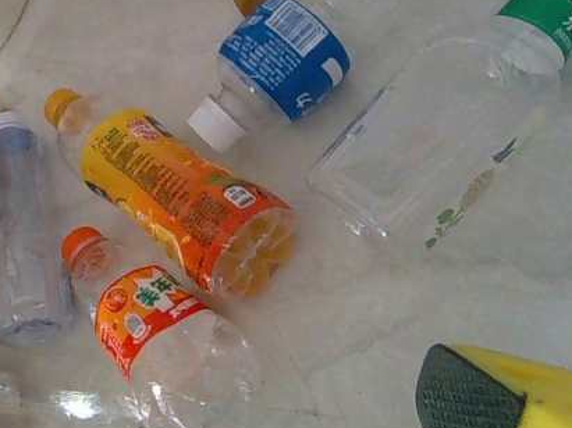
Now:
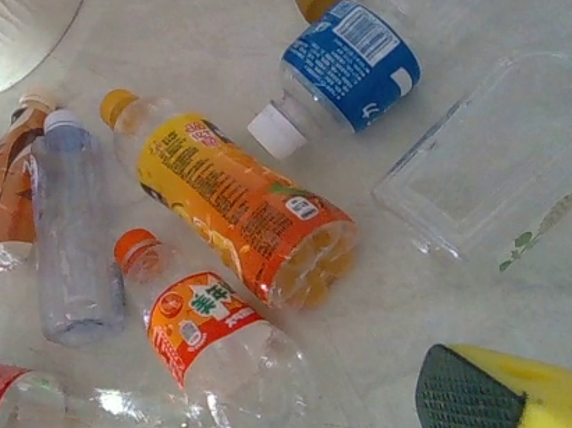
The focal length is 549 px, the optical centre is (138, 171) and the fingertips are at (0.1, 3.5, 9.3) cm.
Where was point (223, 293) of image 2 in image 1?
[167, 285]
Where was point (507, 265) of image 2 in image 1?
[433, 242]
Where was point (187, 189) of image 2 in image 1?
[129, 184]
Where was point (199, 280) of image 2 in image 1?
[144, 273]
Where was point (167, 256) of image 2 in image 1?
[113, 252]
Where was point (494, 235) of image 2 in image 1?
[418, 214]
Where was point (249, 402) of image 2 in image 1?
[194, 390]
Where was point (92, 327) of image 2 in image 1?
[41, 327]
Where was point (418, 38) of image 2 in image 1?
[346, 28]
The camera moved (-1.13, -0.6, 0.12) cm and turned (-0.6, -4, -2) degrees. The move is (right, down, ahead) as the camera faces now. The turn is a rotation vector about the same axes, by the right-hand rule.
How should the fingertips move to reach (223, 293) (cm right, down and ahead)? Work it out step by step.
In image 1: (167, 285)
Lens distortion: small
Corrected for the turn = (167, 285) rotated by (0.6, 4, 2) degrees = (202, 281)
Parallax in x = 202 − 223 = -21 px
Pixels from centre = 202 − 138 = 64 px
Depth = (focal length × move right − pixels from centre × move ahead) ÷ parallax = (549 × (-1.13) − 64 × 0.12) ÷ (-21) = (-620.37 − 7.68) ÷ (-21) = -628.05 ÷ (-21) = 29.9 cm
Right of the camera = (x − centre x) × depth ÷ focal length = (223 − 138) × 29.9 ÷ 549 = 4.6 cm
Down from the camera = (y − centre y) × depth ÷ focal length = (293 − 171) × 29.9 ÷ 549 = 6.6 cm
From the fingertips = (right, down, depth) − fingertips = (4.6, 6.6, 29.9) − (0.1, 3.5, 9.3) = (4.5, 3.1, 20.6) cm
Between the fingers? no
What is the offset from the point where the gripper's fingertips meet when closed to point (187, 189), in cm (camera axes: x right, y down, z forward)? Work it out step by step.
In image 1: (129, 184)
Lens distortion: small
Corrected for the turn = (129, 184) rotated by (0.6, 4, 2) degrees = (167, 179)
Parallax in x = 167 − 187 = -20 px
Pixels from centre = 167 − 138 = 29 px
Depth = (focal length × move right − pixels from centre × move ahead) ÷ parallax = (549 × (-1.13) − 29 × 0.12) ÷ (-20) = (-620.37 − 3.48) ÷ (-20) = -623.85 ÷ (-20) = 31.2 cm
Right of the camera = (x − centre x) × depth ÷ focal length = (187 − 138) × 31.2 ÷ 549 = 2.8 cm
Down from the camera = (y − centre y) × depth ÷ focal length = (189 − 171) × 31.2 ÷ 549 = 1.0 cm
From the fingertips = (right, down, depth) − fingertips = (2.8, 1.0, 31.2) − (0.1, 3.5, 9.3) = (2.7, -2.5, 21.9) cm
Between the fingers? no
